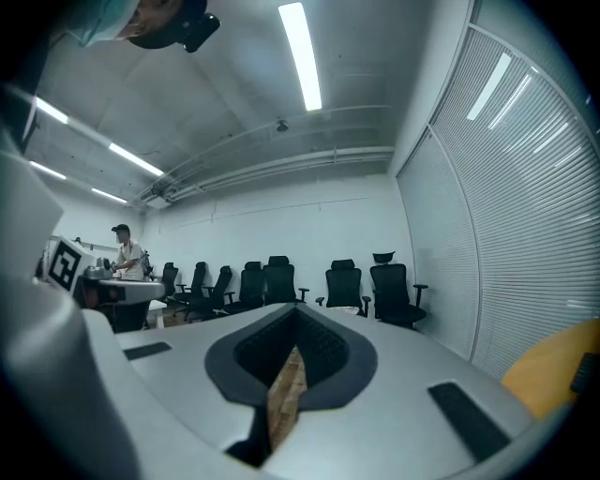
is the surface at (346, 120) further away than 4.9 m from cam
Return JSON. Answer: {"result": false}
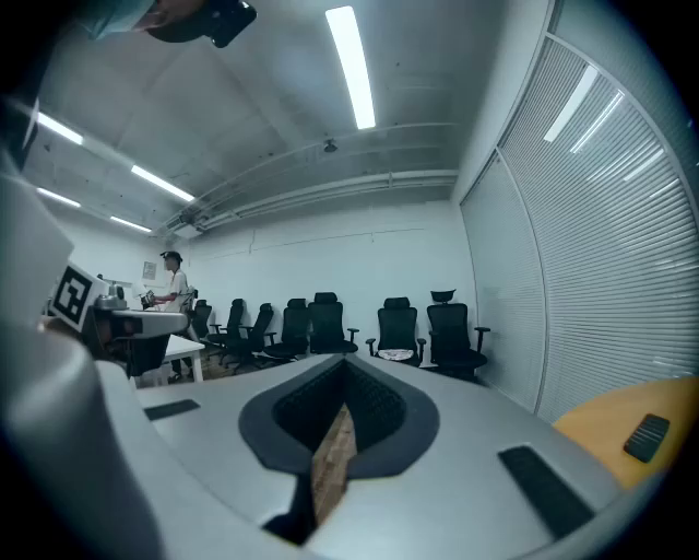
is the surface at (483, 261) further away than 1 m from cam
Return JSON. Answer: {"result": true}
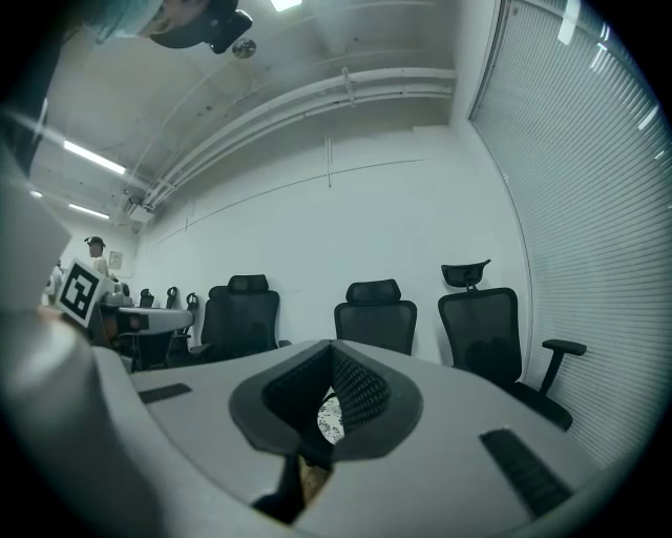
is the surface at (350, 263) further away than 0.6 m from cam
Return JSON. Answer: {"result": true}
